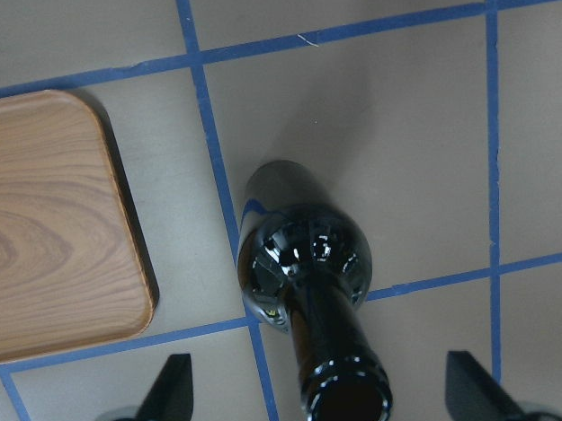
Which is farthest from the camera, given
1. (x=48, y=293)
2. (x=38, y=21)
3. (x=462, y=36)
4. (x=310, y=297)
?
(x=48, y=293)

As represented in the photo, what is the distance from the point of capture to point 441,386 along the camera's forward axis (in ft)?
1.462

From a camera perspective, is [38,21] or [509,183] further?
[509,183]

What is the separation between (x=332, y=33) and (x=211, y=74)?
102 millimetres

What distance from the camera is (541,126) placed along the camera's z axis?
370 millimetres

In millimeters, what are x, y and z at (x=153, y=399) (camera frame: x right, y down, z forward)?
(-36, 53, 116)

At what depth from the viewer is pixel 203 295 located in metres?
0.392

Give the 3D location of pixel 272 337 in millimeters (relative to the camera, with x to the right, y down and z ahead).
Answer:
(-9, 126, 411)

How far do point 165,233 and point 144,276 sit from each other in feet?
0.139

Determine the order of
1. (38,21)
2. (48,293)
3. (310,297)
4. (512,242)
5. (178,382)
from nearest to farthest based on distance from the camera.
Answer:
(178,382), (310,297), (38,21), (48,293), (512,242)

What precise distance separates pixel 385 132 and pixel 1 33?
0.311 meters

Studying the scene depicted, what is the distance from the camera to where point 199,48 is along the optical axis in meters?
0.329

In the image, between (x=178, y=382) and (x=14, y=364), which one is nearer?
(x=178, y=382)

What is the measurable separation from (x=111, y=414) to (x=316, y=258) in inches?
13.66

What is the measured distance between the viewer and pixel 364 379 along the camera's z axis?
130mm

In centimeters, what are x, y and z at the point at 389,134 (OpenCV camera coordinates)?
(9.4, -6.6, 36.1)

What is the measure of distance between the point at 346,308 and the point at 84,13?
0.974 feet

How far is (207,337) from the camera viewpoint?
40.5 centimetres

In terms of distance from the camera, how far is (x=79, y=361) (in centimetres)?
40.1

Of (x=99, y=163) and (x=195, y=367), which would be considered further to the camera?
(x=195, y=367)

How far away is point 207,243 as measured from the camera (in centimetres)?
37.7

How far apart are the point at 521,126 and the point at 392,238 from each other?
0.491 feet

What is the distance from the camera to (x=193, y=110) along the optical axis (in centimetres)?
34.2
